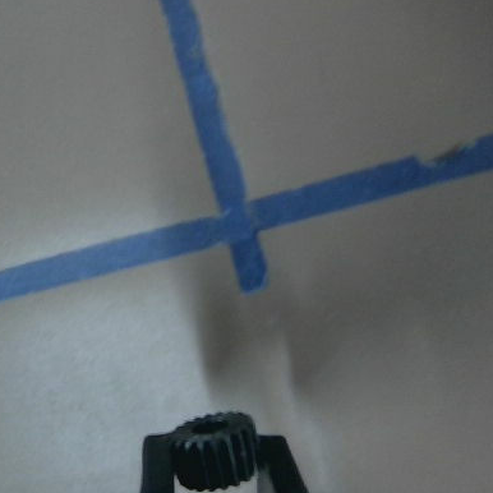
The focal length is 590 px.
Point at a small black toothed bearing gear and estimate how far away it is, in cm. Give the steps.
Pixel: (215, 445)
Edges: (173, 451), (256, 451)
Apparent size = 256 - 173 = 83 px
Actual size ≈ 2.0 cm
Distance from the camera = focal length × actual size / apparent size = 590 × 2.0 / 83 = 14.2 cm
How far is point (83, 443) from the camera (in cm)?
19.8
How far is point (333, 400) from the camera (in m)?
0.184
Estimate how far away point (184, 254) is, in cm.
18.5
